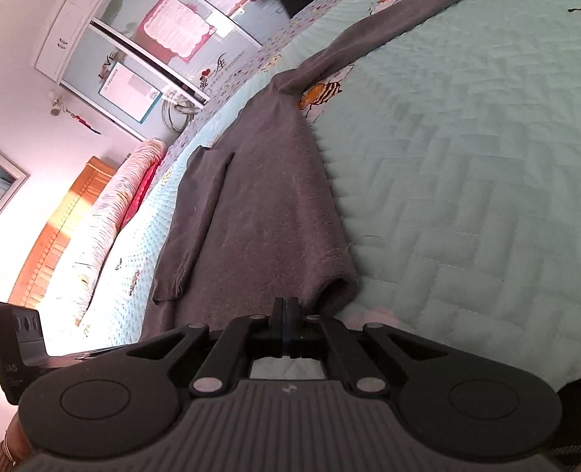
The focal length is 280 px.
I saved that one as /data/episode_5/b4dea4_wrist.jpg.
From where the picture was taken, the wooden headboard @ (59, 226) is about 129.5 cm away.
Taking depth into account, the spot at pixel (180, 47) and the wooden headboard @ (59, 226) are 177.9 cm apart.
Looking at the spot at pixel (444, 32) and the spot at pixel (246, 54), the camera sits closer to the spot at pixel (444, 32).
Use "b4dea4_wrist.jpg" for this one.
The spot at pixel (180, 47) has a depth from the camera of 192.7 cm.
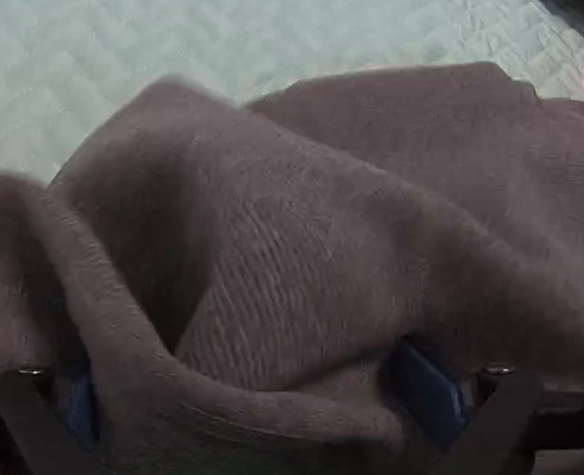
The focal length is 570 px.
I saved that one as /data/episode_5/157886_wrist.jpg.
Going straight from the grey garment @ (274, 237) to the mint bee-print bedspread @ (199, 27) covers 14.3 cm.
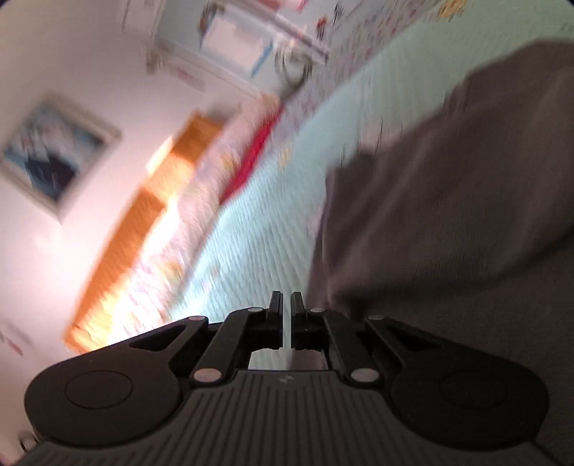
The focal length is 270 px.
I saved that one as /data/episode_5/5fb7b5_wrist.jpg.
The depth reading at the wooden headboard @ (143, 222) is 131.0 cm.
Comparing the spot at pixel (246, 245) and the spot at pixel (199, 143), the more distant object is the spot at pixel (199, 143).
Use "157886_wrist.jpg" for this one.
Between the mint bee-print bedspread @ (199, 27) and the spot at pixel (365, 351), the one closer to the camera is the spot at pixel (365, 351).
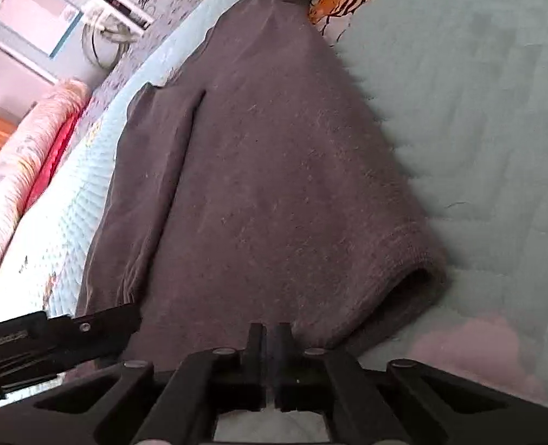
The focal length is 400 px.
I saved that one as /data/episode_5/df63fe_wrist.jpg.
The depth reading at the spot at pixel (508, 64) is 15.7 cm.
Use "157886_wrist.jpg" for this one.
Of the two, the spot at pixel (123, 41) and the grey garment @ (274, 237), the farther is the spot at pixel (123, 41).
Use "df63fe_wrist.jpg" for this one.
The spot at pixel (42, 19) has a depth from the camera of 214.3 cm.
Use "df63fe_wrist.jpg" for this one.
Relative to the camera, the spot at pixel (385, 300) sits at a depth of 13.7 cm.
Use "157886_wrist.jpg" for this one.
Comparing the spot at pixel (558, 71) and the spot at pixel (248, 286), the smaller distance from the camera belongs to the spot at pixel (248, 286).
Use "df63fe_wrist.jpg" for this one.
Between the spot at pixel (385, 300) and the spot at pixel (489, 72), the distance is 11.9 cm.
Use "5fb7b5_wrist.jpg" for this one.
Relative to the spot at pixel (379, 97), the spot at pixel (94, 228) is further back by 91.0 cm.
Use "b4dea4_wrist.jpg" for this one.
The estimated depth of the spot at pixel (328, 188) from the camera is 19.7 cm.
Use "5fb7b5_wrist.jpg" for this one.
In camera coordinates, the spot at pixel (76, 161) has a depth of 132.9 cm.
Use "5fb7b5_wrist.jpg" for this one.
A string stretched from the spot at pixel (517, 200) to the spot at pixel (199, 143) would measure 180.8 cm.
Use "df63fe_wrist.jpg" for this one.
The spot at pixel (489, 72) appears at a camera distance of 16.4 cm.
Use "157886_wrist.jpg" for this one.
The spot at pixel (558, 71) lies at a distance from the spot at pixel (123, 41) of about 24.2 cm.
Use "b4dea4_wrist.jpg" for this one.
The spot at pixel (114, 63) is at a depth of 187.9 cm.
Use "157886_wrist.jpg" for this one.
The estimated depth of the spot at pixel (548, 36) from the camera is 32.1 cm.
